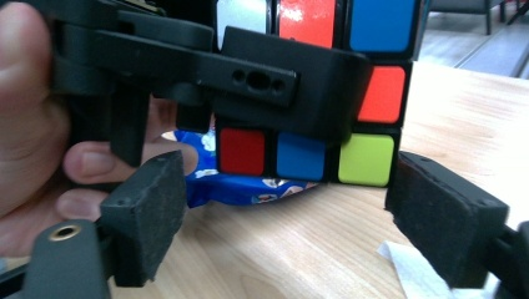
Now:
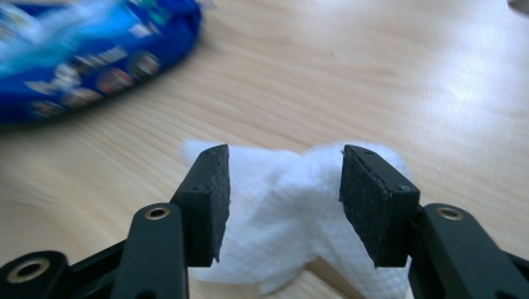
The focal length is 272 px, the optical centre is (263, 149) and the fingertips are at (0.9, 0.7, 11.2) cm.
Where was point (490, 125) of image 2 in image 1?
out of view
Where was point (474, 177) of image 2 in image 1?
out of view
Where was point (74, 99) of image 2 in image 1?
[288, 192]
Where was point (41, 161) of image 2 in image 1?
[259, 241]
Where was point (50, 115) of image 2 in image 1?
[262, 201]
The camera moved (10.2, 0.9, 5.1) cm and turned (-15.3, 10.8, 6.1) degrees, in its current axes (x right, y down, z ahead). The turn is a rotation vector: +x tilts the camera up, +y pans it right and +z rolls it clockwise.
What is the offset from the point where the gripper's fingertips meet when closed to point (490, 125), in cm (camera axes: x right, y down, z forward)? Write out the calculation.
In image 1: out of view, so can't triangulate
Depth ~ 17.1 cm
Right of the camera ~ 14.5 cm
Down from the camera ~ -1.5 cm
Offset = (right, down, depth) - fingertips = (14.5, -1.5, 17.1) - (0.9, 0.7, 11.2) = (13.6, -2.2, 5.9) cm
Is that point where the fingertips would close? no
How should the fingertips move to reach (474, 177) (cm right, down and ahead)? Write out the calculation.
In image 1: out of view, so can't triangulate
Depth ~ 14.9 cm
Right of the camera ~ 11.7 cm
Down from the camera ~ 1.6 cm
Offset = (right, down, depth) - fingertips = (11.7, 1.6, 14.9) - (0.9, 0.7, 11.2) = (10.8, 0.9, 3.7) cm
Is that point where the fingertips would close? no
